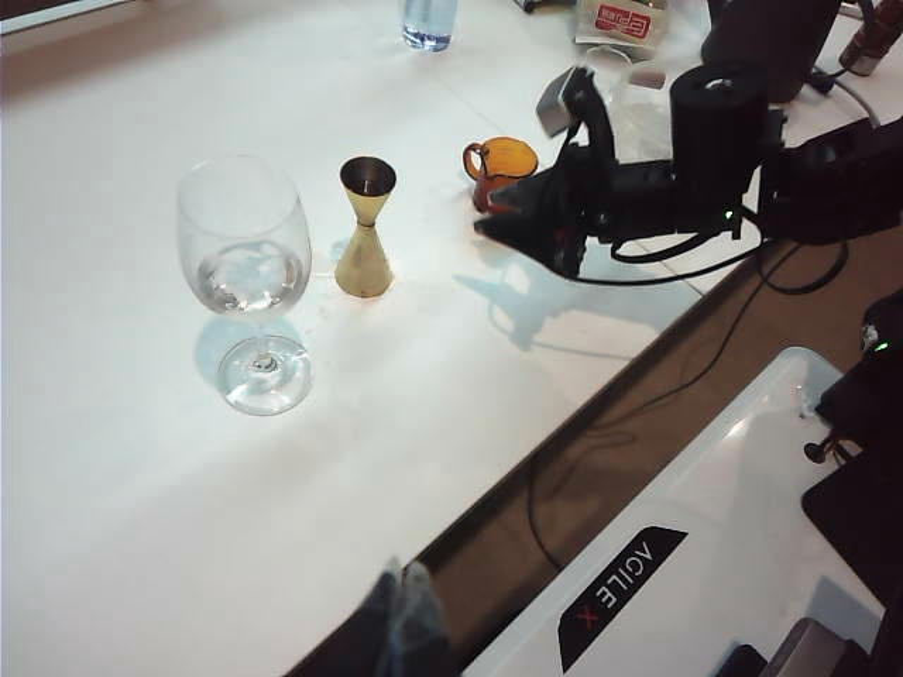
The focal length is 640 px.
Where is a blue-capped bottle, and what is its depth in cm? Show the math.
Location: (428, 21)
Opposite edges: (401, 26), (453, 26)
Size in the image = 453 - 401 = 52 px
Actual size ≈ 6.4 cm
Distance = focal length × actual size / size in the image = 640 × 6.4 / 52 = 78.8 cm
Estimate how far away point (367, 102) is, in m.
0.733
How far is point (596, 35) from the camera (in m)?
0.842
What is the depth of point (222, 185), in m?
0.378
